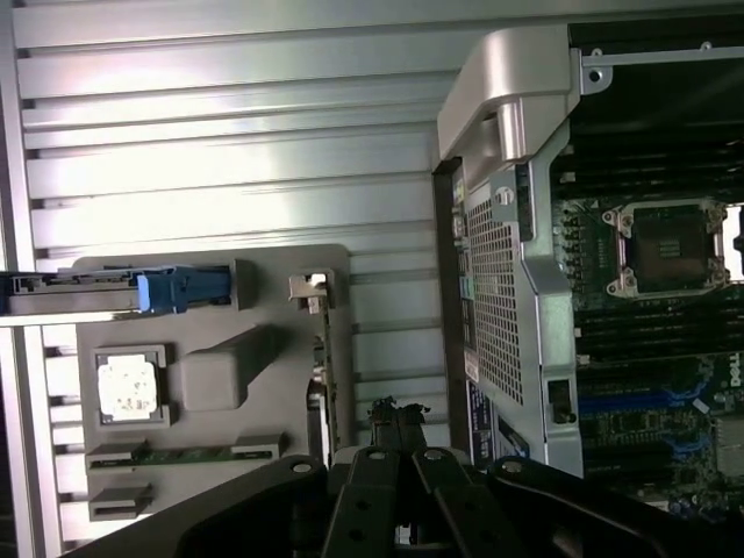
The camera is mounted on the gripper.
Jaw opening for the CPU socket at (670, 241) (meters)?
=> approx. 0.083 meters
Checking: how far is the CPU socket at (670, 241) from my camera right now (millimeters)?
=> approx. 354 millimeters
